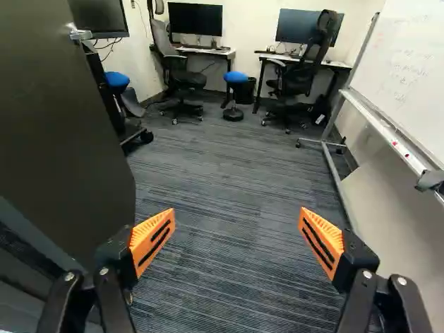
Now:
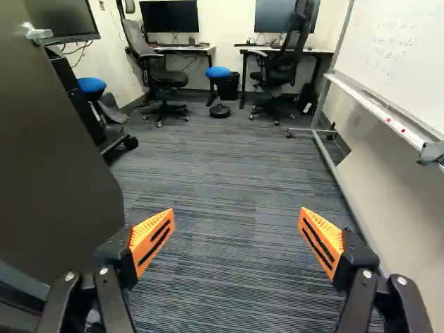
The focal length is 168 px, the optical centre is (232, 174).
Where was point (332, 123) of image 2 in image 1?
[343, 137]
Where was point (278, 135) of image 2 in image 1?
[288, 143]
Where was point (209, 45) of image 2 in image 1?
[230, 49]
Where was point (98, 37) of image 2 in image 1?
[127, 35]
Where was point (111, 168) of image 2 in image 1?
[127, 159]
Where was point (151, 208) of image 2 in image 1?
[161, 201]
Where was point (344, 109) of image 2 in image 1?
[356, 126]
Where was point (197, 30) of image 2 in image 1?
[220, 34]
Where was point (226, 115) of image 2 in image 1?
[240, 119]
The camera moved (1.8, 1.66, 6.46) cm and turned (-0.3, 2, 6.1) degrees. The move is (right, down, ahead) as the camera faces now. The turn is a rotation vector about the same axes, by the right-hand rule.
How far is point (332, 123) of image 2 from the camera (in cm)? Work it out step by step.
Match in image 1: (343, 137)
Lens distortion: small
With the camera's turn undone = (343, 137) rotated by (0.3, -2, -6.1) degrees = (330, 126)
Parallax in y = 126 - 123 = 3 px, too small to triangulate
Depth by eye ≈ 204.0 cm
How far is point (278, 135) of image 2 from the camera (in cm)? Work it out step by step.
Match in image 1: (288, 143)
Lens distortion: small
With the camera's turn undone = (288, 143) rotated by (0.3, -2, -6.1) degrees = (278, 137)
Parallax in y = 137 - 135 = 2 px, too small to triangulate
Depth by eye ≈ 202.9 cm
